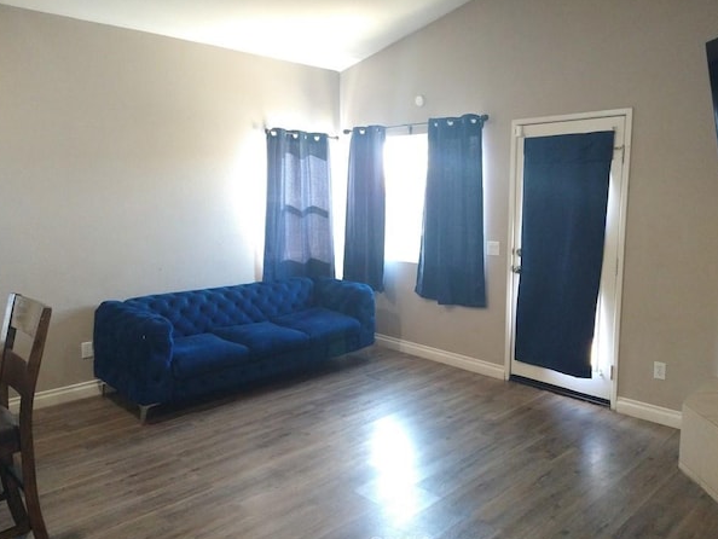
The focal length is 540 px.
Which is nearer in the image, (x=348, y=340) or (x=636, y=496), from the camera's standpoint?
(x=636, y=496)

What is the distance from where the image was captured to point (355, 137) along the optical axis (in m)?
5.23

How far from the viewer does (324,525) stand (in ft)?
8.12

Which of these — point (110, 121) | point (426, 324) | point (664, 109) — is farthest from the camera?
point (426, 324)

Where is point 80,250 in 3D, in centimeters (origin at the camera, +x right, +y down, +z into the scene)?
(-200, -13, 390)

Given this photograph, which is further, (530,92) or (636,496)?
(530,92)

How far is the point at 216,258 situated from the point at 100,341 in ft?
3.91

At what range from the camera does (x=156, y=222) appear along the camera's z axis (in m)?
4.28

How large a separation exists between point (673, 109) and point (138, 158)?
3.75m

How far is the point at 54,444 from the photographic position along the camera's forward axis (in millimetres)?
3290

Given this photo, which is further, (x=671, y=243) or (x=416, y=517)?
(x=671, y=243)

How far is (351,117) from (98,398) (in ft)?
11.2

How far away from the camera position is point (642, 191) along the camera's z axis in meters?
3.52

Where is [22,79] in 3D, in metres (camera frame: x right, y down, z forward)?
(-2.22, -1.25, 3.58)

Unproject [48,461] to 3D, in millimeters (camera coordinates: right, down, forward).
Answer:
(-1745, 1078, 3077)

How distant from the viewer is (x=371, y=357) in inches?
200

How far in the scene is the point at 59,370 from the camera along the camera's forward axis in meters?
3.90

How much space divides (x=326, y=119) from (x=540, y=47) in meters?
2.24

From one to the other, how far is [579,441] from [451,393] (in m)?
1.05

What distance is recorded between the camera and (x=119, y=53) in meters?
3.98

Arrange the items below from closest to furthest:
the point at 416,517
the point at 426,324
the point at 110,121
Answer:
1. the point at 416,517
2. the point at 110,121
3. the point at 426,324

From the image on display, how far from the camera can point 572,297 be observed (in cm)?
388

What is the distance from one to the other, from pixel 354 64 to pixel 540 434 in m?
3.85
